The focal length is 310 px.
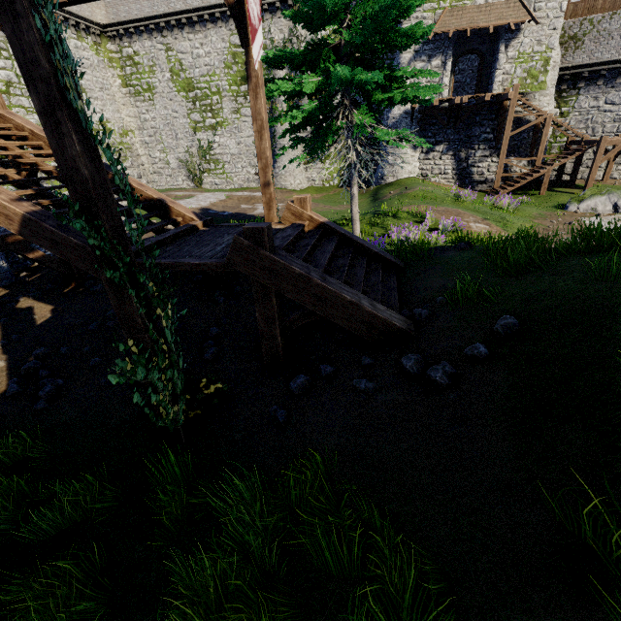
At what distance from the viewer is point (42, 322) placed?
862cm

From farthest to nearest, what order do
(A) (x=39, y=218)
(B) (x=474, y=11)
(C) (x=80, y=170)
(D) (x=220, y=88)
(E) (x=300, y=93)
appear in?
1. (D) (x=220, y=88)
2. (B) (x=474, y=11)
3. (E) (x=300, y=93)
4. (A) (x=39, y=218)
5. (C) (x=80, y=170)

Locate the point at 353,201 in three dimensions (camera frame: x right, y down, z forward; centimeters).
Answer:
(148, -375, 1067)

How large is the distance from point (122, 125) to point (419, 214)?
30.5m

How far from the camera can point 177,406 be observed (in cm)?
445

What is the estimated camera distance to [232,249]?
4.79 metres

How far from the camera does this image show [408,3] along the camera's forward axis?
7.52 metres

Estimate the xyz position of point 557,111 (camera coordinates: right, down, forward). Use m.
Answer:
(18.30, -14.78, 23.02)

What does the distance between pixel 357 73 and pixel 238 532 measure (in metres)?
9.88

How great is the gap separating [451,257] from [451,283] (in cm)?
165

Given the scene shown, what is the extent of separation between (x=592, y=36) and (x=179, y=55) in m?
30.7

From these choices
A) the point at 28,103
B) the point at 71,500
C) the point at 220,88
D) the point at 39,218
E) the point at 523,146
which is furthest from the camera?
the point at 220,88

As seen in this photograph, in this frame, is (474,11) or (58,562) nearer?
(58,562)

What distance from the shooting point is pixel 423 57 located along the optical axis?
21328 millimetres

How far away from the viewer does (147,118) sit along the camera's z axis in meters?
29.8

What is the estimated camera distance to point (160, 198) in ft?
26.0

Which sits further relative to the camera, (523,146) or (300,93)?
(523,146)

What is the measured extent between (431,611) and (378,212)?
582 inches

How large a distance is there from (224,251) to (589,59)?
1176 inches

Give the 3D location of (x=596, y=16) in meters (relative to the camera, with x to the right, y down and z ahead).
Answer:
(18.39, -18.95, 19.98)

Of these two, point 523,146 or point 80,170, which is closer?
point 80,170

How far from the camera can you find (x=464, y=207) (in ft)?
52.0

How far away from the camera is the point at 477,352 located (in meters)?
3.60
